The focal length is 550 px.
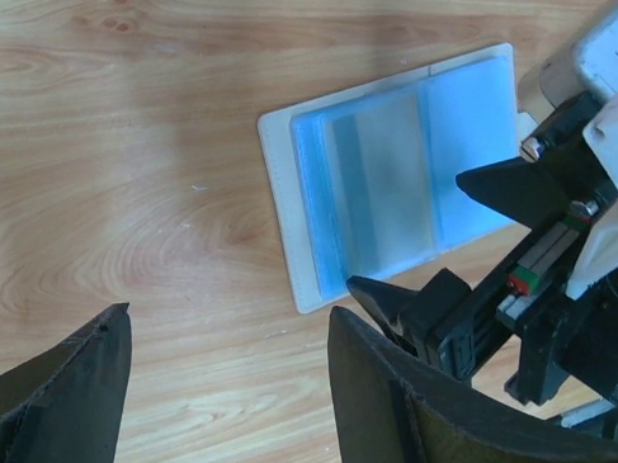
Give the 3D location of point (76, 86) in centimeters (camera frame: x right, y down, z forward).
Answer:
(-9.4, -5.9, 21.2)

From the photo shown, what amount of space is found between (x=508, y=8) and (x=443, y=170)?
0.10 meters

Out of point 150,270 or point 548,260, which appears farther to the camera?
point 150,270

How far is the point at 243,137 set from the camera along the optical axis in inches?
9.99

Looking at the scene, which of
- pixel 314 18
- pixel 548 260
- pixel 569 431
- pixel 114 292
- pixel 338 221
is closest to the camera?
pixel 569 431

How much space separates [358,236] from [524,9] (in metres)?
0.16

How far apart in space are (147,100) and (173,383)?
0.438 ft

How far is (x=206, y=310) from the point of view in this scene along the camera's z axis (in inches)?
10.26

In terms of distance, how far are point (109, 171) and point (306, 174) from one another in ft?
0.31

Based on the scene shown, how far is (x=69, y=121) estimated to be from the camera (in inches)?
8.37

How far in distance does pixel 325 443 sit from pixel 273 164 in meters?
0.17

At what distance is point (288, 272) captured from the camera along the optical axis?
0.28 metres

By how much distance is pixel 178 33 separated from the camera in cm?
23.0

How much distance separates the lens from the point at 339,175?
0.906 feet

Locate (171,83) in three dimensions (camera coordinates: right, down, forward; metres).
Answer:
(-0.059, -0.064, 0.232)

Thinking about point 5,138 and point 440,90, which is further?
point 440,90

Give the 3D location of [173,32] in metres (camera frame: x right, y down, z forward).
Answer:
(-0.058, -0.084, 0.228)

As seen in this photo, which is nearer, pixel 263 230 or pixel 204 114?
pixel 204 114

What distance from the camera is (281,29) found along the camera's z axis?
0.25 m

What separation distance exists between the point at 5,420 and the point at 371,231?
9.32 inches

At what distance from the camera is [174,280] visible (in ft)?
0.82

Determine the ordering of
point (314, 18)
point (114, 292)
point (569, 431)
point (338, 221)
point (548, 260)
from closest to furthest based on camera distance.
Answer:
1. point (569, 431)
2. point (548, 260)
3. point (114, 292)
4. point (314, 18)
5. point (338, 221)

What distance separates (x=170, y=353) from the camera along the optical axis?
0.26 meters
